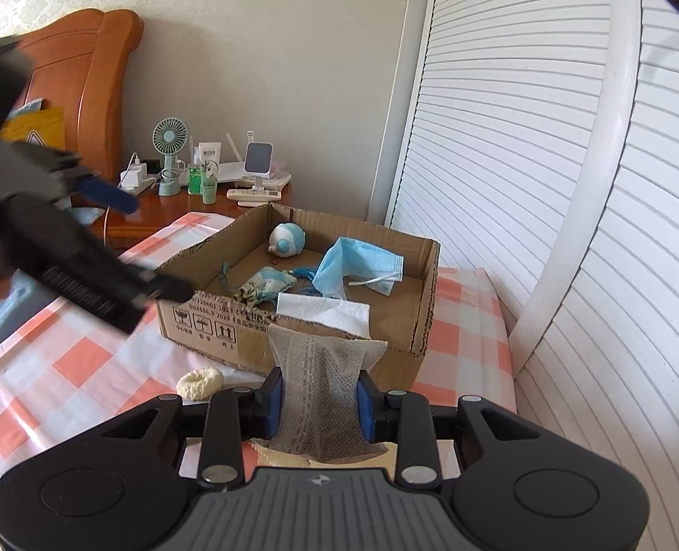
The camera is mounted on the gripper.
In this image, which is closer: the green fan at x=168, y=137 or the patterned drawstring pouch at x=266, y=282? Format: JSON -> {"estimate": "patterned drawstring pouch"}
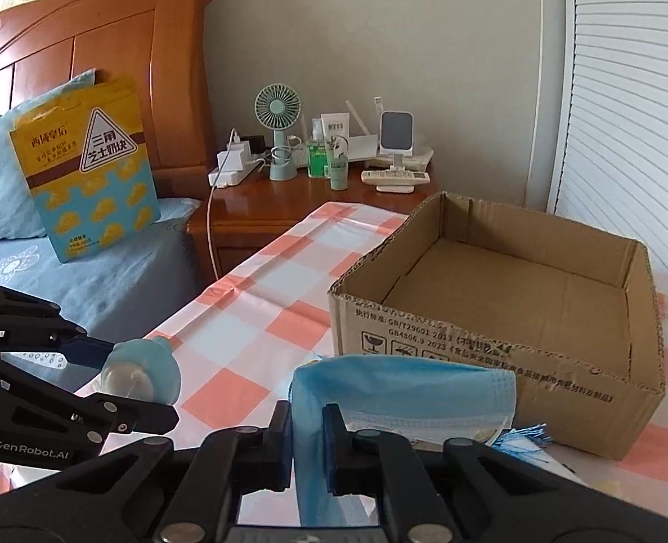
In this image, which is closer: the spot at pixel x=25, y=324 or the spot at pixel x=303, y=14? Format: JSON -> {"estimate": "spot at pixel x=25, y=324"}
